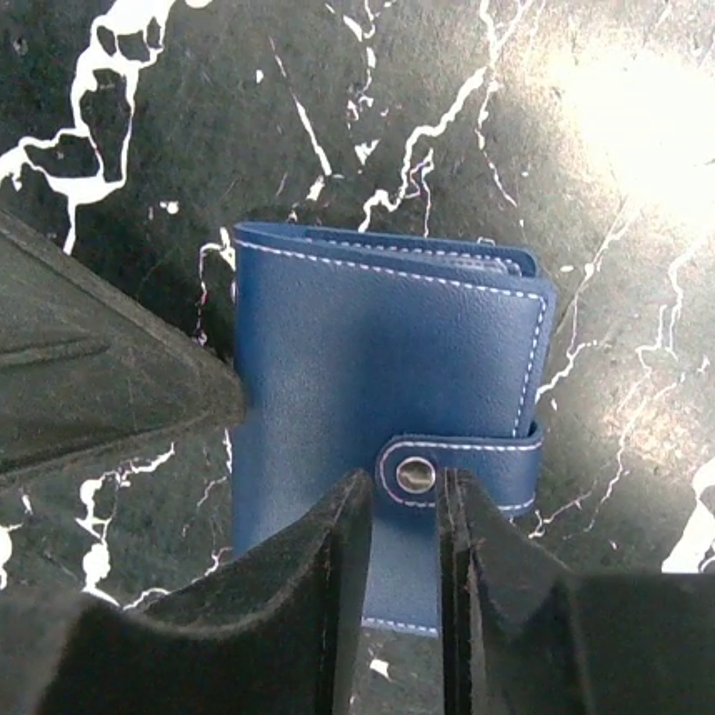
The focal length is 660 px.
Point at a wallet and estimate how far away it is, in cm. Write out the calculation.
Location: (390, 357)
Endpoints: (246, 419), (540, 446)
Size in pixels = √((540 - 246)² + (446 - 419)²) = 295 px
Actual size ≈ 6.9 cm
Depth = focal length × actual size / size in pixels = 660 × 6.9 / 295 = 15.4 cm
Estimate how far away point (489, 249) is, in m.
0.15
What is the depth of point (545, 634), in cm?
4.3
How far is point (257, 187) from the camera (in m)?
0.16
